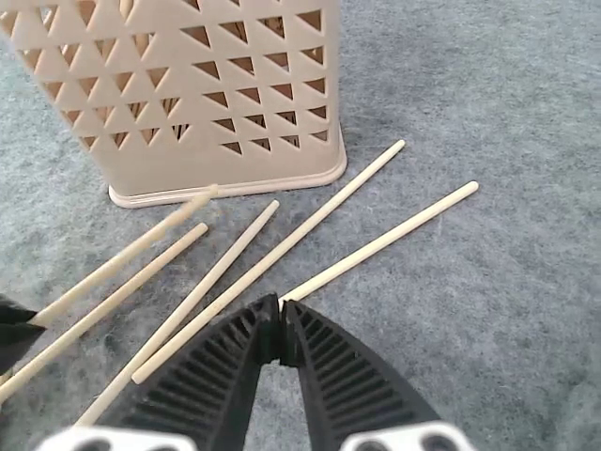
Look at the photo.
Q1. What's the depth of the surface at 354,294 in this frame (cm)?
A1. roughly 19.9 cm

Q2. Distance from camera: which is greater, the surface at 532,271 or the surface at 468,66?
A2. the surface at 468,66

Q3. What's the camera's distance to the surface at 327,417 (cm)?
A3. roughly 8.3 cm

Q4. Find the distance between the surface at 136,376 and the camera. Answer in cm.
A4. roughly 18.6 cm

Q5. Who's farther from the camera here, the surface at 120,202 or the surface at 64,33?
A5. the surface at 120,202

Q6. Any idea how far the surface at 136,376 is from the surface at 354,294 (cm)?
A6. roughly 10.3 cm

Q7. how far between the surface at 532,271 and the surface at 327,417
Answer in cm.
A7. roughly 15.3 cm

